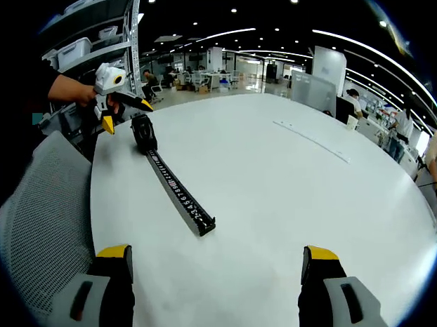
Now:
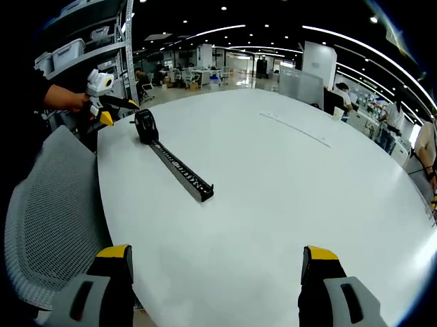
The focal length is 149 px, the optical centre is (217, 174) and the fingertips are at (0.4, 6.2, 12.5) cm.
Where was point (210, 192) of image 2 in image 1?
[211, 225]
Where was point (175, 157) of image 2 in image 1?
[172, 174]
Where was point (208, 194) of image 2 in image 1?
[208, 228]
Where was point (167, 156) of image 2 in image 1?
[164, 172]
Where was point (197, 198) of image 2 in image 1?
[194, 232]
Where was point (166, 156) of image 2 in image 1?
[163, 172]
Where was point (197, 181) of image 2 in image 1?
[196, 209]
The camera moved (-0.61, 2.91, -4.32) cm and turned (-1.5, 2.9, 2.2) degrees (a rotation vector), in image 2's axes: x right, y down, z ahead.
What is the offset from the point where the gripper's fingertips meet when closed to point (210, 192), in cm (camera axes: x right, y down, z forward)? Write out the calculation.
Same point in image 1: (211, 225)
Lens distortion: small
Without the rotation = (211, 225) rotated by (1.5, -2.9, -2.2) degrees = (205, 221)
Parallax in y = 221 - 192 = 29 px
Pixels from centre = 221 - 174 = 47 px
Depth = (focal length * move down - pixels from centre * move ahead) / parallax = (149 * 2.91 - 47 * (-4.32)) / 29 = (433.59 - (-203.04)) / 29 = 636.63 / 29 = 22.0 cm
Right of the camera = (x - centre x) * depth / focal length = (210 - 217) * 22.0 / 149 = -1.0 cm
Down from the camera = (y - centre y) * depth / focal length = (192 - 174) * 22.0 / 149 = 2.7 cm
From the fingertips = (right, down, depth) - fingertips = (-1.0, 2.7, 22.0) - (0.4, 6.2, 12.5) = (-1.4, -3.5, 9.5) cm
Between the fingers? no
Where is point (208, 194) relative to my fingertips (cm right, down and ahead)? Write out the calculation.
Same point in image 1: (208, 228)
Lens distortion: too large to triangulate
Depth by eye ~ 22.4 cm
Right of the camera = (x - centre x) * depth / focal length = (208 - 217) * 22.4 / 149 = -1.4 cm
Down from the camera = (y - centre y) * depth / focal length = (194 - 174) * 22.4 / 149 = 3.0 cm
From the fingertips = (right, down, depth) - fingertips = (-1.4, 3.0, 22.4) - (0.4, 6.2, 12.5) = (-1.8, -3.2, 9.9) cm
Between the fingers? no
